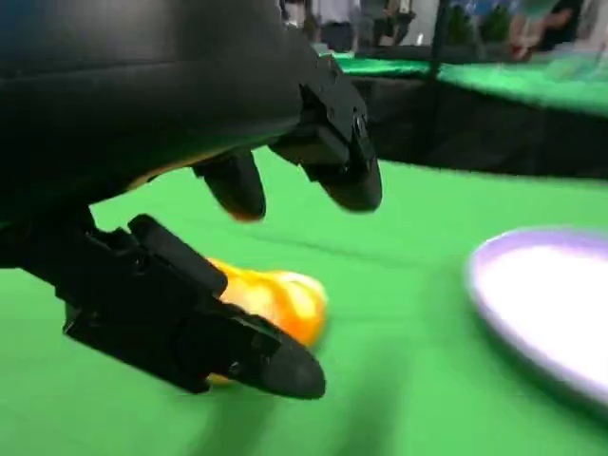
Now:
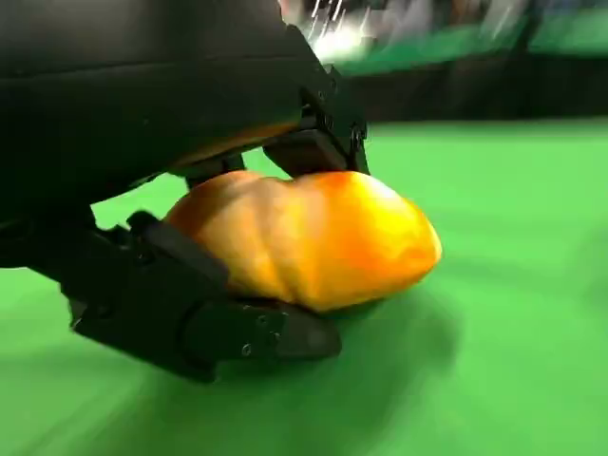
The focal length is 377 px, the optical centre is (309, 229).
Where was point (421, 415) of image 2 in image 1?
[335, 380]
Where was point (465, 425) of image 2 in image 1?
[355, 384]
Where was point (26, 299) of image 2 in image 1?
[47, 301]
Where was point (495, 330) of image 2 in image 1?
[376, 335]
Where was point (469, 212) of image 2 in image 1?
[374, 246]
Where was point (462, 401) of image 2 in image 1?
[355, 373]
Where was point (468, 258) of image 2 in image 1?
[369, 285]
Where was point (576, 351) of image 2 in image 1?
[412, 348]
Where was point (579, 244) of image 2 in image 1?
[433, 279]
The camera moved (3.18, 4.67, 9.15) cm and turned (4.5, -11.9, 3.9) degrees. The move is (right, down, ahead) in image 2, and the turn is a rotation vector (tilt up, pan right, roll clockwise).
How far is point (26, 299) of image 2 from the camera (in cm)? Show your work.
In image 1: (47, 301)
Lens distortion: small
With the camera's turn undone = (47, 301) rotated by (-4.5, 11.9, -3.9) degrees = (152, 336)
Parallax in x = 152 − 26 = 126 px
Pixels from centre = 152 − 309 = -157 px
Depth = (focal length × move right − pixels from centre × move ahead) ÷ parallax = (377 × 3.18 − (-157) × 9.15) ÷ 126 = (1198.86 − (-1436.55)) ÷ 126 = 2635.41 ÷ 126 = 20.9 cm
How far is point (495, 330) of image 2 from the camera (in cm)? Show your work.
In image 1: (376, 335)
Lens distortion: small
With the camera's turn undone = (376, 335) rotated by (-4.5, 11.9, -3.9) degrees = (473, 368)
Parallax in y = 368 − 330 = 38 px
Pixels from centre = 368 − 229 = 139 px
Depth = (focal length × move down − pixels from centre × move ahead) ÷ parallax = (377 × 4.67 − 139 × 9.15) ÷ 38 = (1760.59 − 1271.85) ÷ 38 = 488.74 ÷ 38 = 12.9 cm
